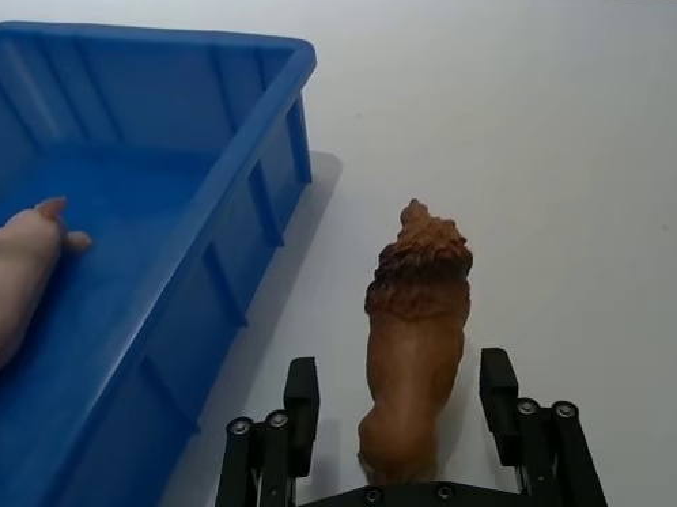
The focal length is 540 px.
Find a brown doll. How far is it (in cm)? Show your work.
Position in the image: (418, 295)
Opposite edges: (369, 337), (461, 353)
Apparent span = √((461 - 369)² + (353 - 337)²) = 93 px
Physical span ≈ 2.8 cm
Distance from the camera = focal length × physical span / apparent span = 540 × 2.8 / 93 = 16.3 cm
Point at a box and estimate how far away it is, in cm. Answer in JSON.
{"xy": [245, 223], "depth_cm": 21.4}
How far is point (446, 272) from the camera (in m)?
0.16
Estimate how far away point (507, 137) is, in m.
0.32
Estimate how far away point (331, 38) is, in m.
0.41
